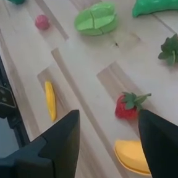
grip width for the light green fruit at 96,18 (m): 0.046
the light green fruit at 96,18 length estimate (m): 0.072
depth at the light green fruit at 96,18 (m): 0.317
